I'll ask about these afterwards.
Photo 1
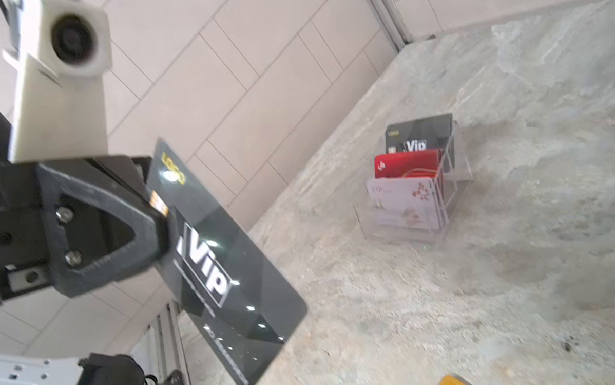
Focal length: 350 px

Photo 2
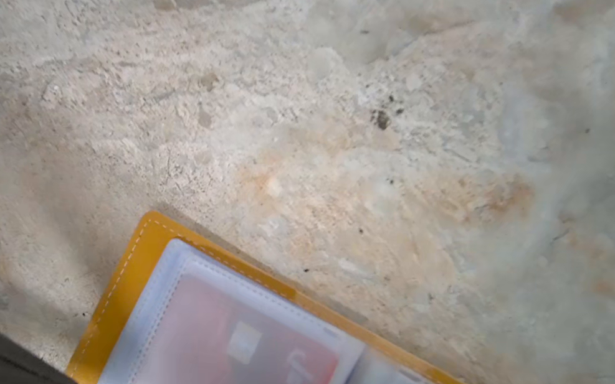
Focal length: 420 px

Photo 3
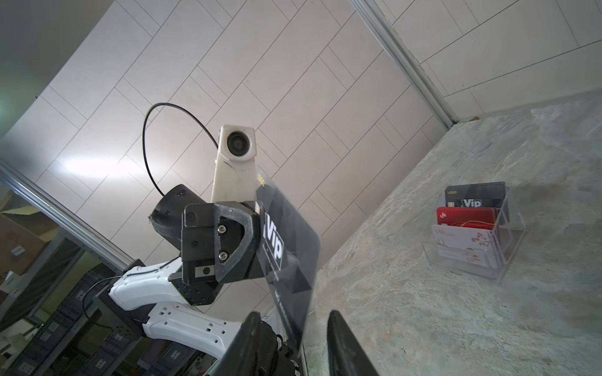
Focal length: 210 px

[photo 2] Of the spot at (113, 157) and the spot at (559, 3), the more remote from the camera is the spot at (559, 3).
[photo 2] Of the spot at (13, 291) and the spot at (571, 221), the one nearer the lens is the spot at (13, 291).
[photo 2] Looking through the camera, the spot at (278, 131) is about 156 millimeters away.
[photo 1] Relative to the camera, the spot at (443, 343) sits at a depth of 312 millimeters.
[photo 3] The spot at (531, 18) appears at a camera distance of 390 millimeters.
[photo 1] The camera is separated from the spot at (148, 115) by 641 millimeters.
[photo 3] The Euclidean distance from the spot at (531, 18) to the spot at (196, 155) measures 807 millimeters.
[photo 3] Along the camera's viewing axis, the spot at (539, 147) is 382 millimeters out.
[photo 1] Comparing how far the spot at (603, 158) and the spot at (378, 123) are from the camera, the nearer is the spot at (603, 158).
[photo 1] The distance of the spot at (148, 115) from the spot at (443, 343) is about 596 millimeters.
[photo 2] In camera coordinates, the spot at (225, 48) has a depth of 160 millimeters.
